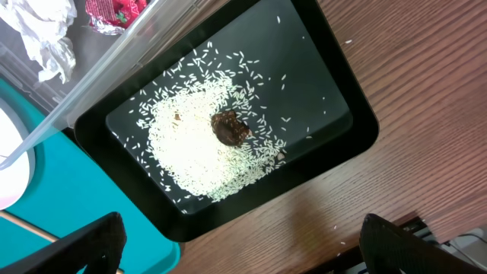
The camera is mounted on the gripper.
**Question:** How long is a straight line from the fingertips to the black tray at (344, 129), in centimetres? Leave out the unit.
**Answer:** 22.1

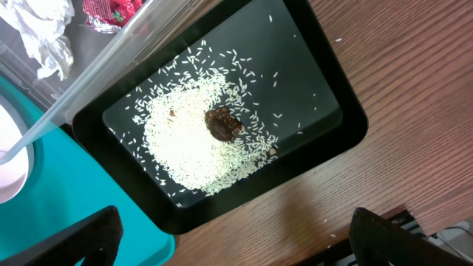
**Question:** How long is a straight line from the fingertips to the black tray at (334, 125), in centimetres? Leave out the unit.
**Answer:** 22.1

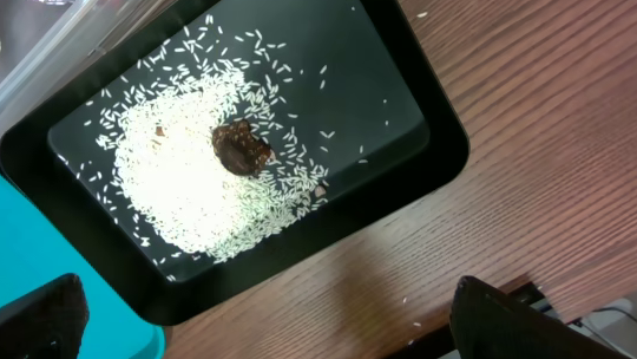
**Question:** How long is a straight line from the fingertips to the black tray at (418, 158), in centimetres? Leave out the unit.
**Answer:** 21.9

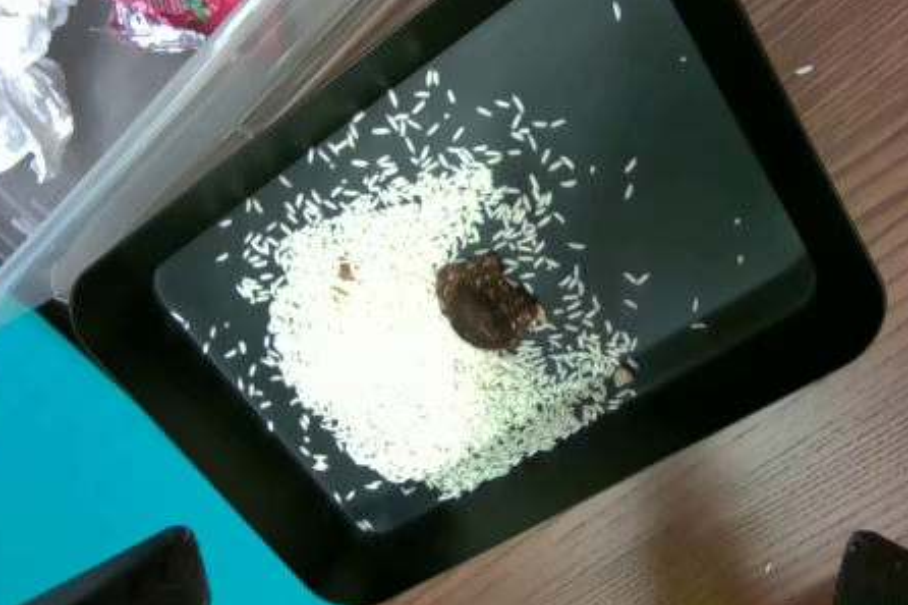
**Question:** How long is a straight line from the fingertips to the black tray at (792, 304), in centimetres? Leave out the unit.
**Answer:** 22.1

